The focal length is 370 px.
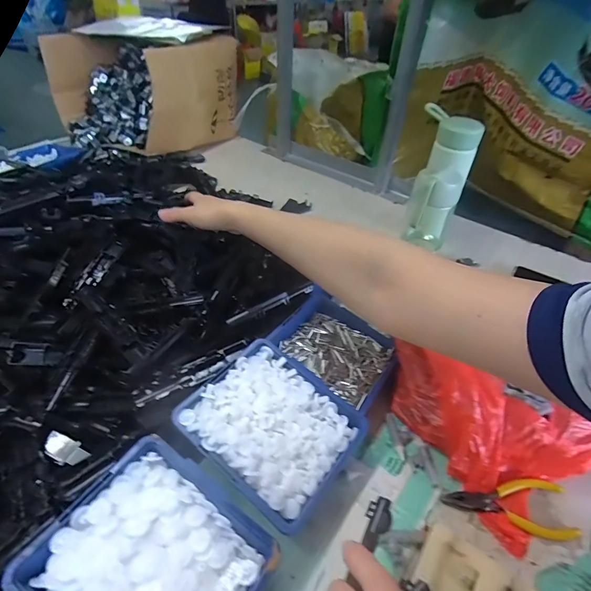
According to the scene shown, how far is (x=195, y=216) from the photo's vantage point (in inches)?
18.35

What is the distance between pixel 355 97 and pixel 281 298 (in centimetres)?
58.3

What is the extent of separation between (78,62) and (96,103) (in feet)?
0.291

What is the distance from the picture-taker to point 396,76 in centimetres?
66.1

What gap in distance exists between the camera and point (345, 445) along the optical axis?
33.1 centimetres

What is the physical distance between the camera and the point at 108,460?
30.8cm

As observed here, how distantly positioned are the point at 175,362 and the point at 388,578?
0.823 ft

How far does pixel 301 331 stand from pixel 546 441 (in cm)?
26.0

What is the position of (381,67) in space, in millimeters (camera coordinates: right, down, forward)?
(174, -463, 745)

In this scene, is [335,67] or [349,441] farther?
[335,67]

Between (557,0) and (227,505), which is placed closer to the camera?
(227,505)

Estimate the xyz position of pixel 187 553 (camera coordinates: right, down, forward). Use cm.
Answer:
(-7.7, 18.4, 26.1)

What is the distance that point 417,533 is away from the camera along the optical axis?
310 mm

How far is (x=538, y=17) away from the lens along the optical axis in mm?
573

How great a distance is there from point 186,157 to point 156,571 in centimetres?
82.1

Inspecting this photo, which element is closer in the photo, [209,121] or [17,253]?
[17,253]

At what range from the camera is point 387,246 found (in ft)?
1.014

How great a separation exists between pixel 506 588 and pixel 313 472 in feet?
0.539

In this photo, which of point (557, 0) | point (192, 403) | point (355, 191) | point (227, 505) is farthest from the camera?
point (355, 191)

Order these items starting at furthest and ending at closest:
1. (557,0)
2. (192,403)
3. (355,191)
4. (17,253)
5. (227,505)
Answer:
(355,191) → (557,0) → (17,253) → (192,403) → (227,505)

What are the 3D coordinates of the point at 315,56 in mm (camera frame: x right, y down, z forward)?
(46, -548, 842)

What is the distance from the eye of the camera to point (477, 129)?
1.742 feet

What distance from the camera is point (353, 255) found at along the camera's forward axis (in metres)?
0.317
